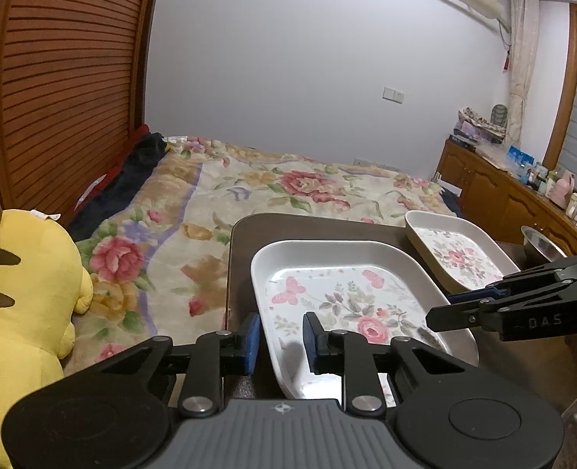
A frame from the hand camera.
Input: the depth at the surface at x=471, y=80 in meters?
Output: 1.74
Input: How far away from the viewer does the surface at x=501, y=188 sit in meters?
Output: 1.45
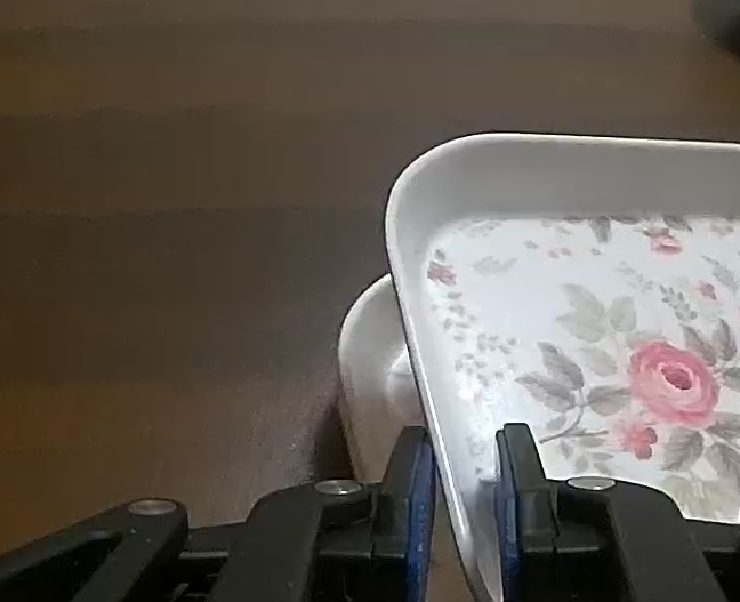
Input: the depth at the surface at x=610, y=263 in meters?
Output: 0.23
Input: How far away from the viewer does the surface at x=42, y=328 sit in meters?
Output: 0.26
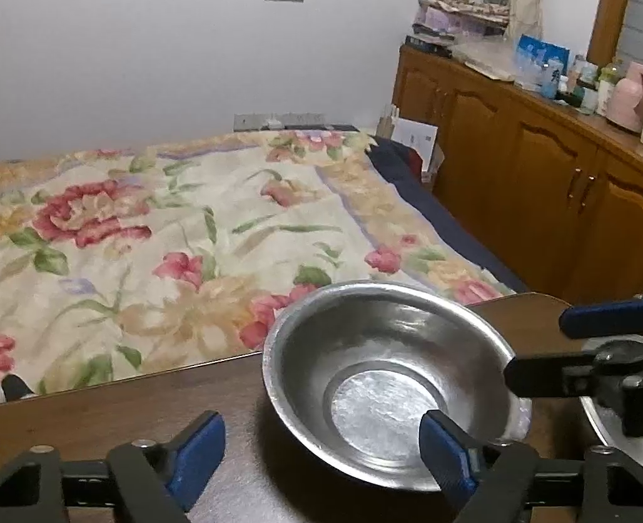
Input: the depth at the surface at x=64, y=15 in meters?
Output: 1.38
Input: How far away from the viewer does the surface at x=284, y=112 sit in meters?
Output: 1.99
